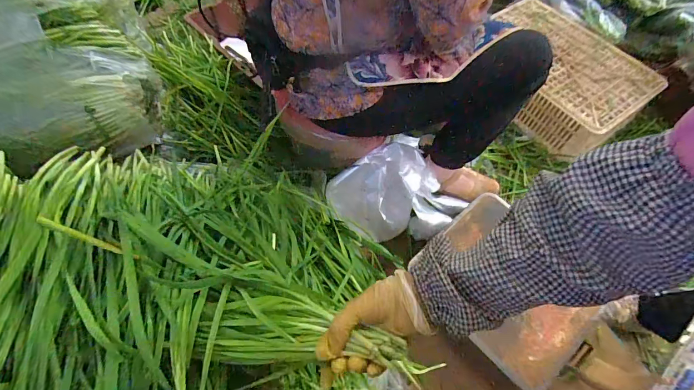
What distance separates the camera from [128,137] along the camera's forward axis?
70.0 cm

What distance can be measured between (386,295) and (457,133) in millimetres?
567

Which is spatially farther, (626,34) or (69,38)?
(626,34)

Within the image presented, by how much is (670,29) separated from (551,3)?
1.525ft

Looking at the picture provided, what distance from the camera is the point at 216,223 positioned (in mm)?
583

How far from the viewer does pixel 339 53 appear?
1.989ft

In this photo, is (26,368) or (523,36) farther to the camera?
(523,36)

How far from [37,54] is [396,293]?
0.71 m

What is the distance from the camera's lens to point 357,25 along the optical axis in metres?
0.56

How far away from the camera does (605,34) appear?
4.525ft

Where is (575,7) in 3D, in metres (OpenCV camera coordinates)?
(0.915, -0.752, 1.411)

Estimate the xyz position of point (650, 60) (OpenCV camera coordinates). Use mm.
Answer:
(1195, -528, 1385)

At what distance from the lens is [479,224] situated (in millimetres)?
839

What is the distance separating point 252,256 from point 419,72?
1.384 feet

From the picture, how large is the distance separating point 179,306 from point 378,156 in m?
0.56

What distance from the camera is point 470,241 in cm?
81.0

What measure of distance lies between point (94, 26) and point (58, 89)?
174 millimetres

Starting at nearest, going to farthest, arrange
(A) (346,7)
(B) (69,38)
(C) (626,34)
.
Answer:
(A) (346,7) → (B) (69,38) → (C) (626,34)

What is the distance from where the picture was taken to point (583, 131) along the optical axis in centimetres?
115.2

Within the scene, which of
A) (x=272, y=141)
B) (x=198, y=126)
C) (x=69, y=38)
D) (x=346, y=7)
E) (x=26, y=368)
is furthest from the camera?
(x=198, y=126)

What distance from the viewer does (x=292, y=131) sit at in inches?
32.44

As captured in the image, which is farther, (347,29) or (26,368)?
(347,29)

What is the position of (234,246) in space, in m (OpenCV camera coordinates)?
(-0.179, 0.083, 0.560)
